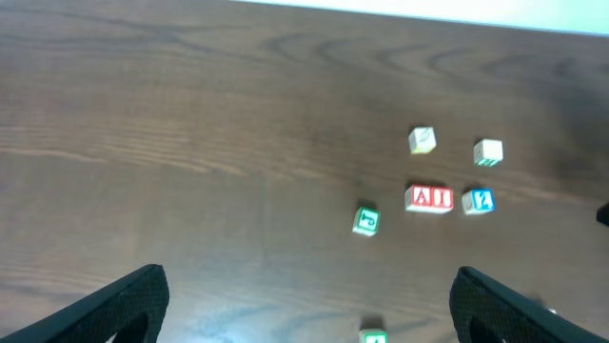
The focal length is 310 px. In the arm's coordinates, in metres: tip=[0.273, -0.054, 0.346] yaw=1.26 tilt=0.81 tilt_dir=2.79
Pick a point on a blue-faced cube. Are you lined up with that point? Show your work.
Blue-faced cube: at (477, 199)
Spot straight below the gripper: (291, 284)
Error right in the image ≈ 0.264 m
Error up in the image ≈ 0.119 m
Image right, in the arm's axes = (cos(yaw), sin(yaw)) = (cos(1.26), sin(1.26)) = (0.306, 0.952)
Image up, in the arm's axes = (-sin(yaw), cos(yaw)) = (-0.952, 0.306)
Move = error right × image right + error up × image up = 0.264 × (0.306, 0.952) + 0.119 × (-0.952, 0.306) = (-0.033, 0.288) m
Target = tip + move = (0.273, -0.054) + (-0.033, 0.288) = (0.240, 0.234) m
Distance to move = √((-0.033)² + 0.288²) = 0.290 m
Lined up (within 0.02 m)? 0.290 ≥ 0.02, so no
